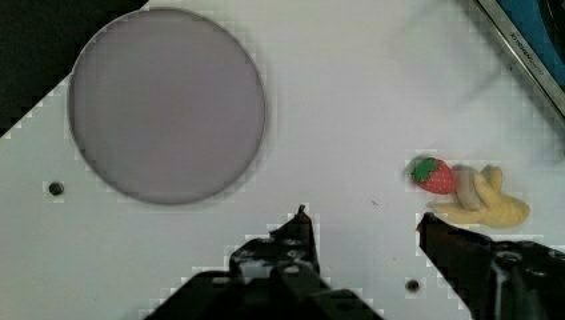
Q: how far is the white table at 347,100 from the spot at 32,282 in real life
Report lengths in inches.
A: 18.0 inches.
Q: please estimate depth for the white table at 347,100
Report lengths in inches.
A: 20.6 inches.
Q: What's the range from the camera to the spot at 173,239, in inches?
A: 20.3 inches.
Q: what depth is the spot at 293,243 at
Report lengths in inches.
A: 5.2 inches.
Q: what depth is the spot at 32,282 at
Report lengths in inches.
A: 20.3 inches.
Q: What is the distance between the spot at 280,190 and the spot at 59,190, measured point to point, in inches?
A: 10.9 inches.
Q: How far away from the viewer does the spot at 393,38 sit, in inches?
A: 20.7 inches.
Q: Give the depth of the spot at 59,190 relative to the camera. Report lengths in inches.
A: 20.3 inches.
